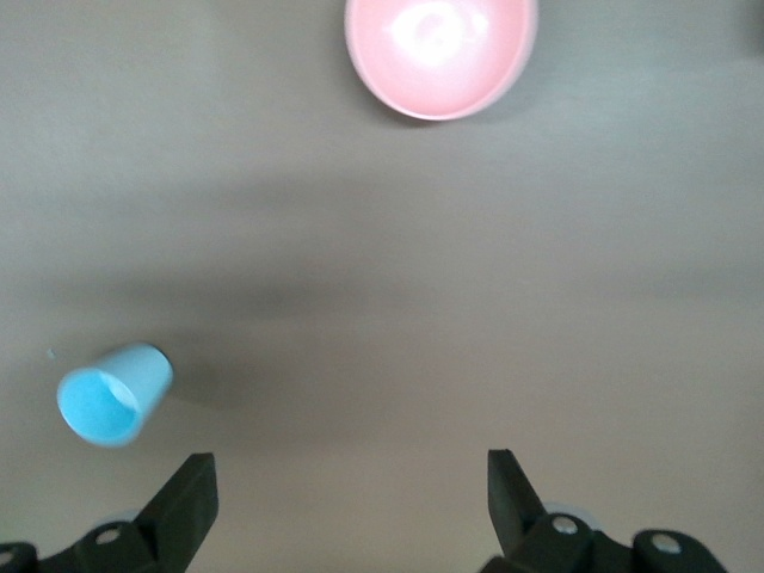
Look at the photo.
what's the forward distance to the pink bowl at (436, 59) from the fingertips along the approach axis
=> 24.8 centimeters
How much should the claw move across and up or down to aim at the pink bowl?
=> Right 5.6 centimeters and up 22.5 centimeters
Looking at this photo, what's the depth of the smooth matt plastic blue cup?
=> 47.2 centimeters
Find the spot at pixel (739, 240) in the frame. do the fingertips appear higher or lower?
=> Lower
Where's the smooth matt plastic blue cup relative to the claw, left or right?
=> Left
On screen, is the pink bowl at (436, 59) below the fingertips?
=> No
